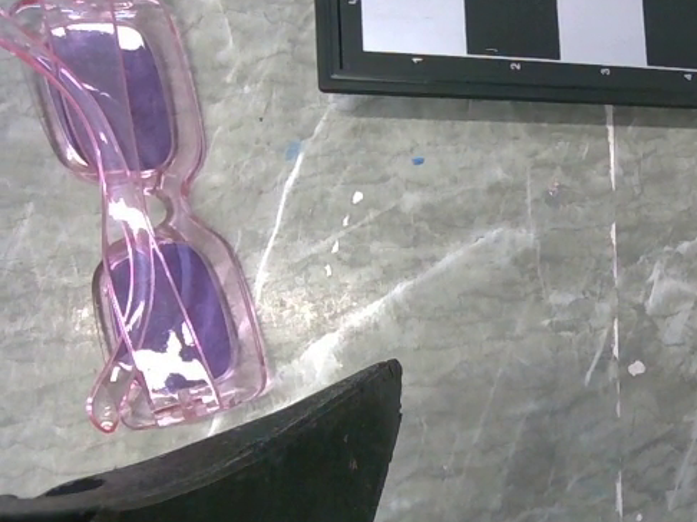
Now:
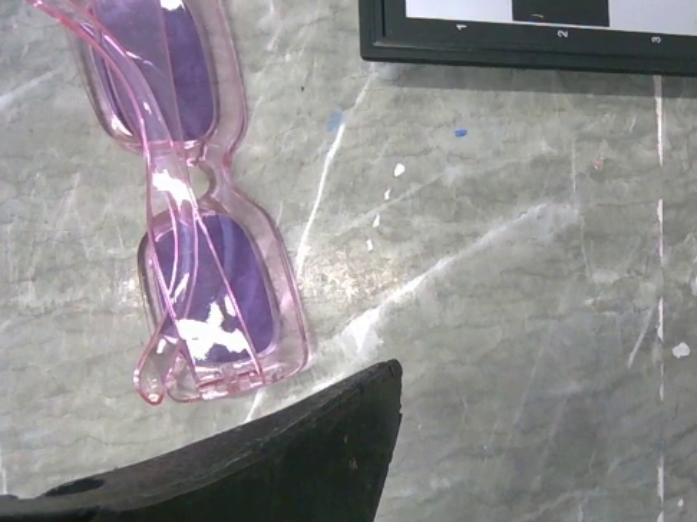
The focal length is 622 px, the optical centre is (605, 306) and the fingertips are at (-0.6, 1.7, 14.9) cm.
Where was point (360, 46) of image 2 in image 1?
[318, 78]
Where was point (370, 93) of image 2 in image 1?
[329, 124]
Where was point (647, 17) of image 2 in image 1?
[596, 51]
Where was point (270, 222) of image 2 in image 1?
[228, 250]
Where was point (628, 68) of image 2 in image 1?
[581, 98]
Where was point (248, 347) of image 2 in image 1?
[205, 374]
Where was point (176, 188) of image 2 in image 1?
[132, 217]
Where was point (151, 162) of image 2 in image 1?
[107, 192]
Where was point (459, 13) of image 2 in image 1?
[415, 47]
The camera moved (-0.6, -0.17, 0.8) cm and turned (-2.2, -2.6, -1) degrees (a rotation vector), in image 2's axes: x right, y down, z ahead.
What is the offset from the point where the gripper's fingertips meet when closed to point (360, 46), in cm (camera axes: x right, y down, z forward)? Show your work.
Match in image 1: (318, 78)
Lens distortion: small
With the camera's turn undone = (318, 78) rotated by (2.2, 2.6, 1) degrees = (352, 51)
Disparity in x = 352 - 360 = -8 px, too small to triangulate
Depth ≈ 20.6 cm
Right of the camera = (x - centre x) * depth / focal length = (360 - 605) * 20.6 / 622 = -8.1 cm
Down from the camera = (y - centre y) * depth / focal length = (46 - 306) * 20.6 / 622 = -8.6 cm
From the fingertips = (right, down, depth) - fingertips = (-8.1, -8.6, 20.6) - (-0.6, 1.7, 14.9) = (-7.5, -10.3, 5.7) cm
Between the fingers? no
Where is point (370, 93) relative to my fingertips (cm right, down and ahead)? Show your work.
Match in image 1: (329, 124)
Lens distortion: small
With the camera's turn undone = (329, 124) rotated by (2.2, 2.6, 1) degrees = (362, 97)
Disparity in x = 362 - 370 = -8 px, too small to triangulate
Depth ≈ 22.5 cm
Right of the camera = (x - centre x) * depth / focal length = (370 - 605) * 22.5 / 622 = -8.5 cm
Down from the camera = (y - centre y) * depth / focal length = (93 - 306) * 22.5 / 622 = -7.7 cm
From the fingertips = (right, down, depth) - fingertips = (-8.5, -7.7, 22.5) - (-0.6, 1.7, 14.9) = (-7.9, -9.4, 7.6) cm
Between the fingers? no
